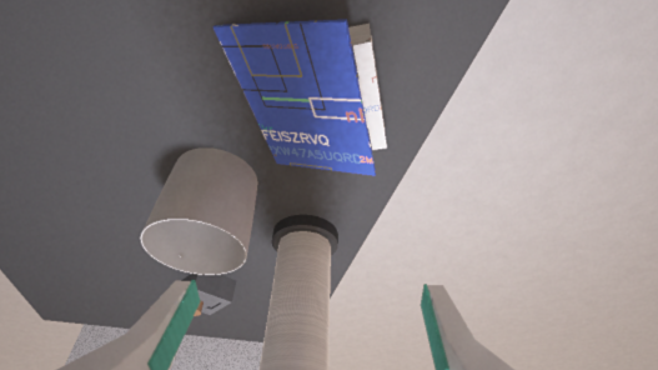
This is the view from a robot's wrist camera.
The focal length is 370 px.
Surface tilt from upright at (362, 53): 90 deg
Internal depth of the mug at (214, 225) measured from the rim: 0.092 meters
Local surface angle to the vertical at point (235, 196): 2 deg
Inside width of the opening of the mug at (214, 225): 0.097 meters
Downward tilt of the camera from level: 43 deg
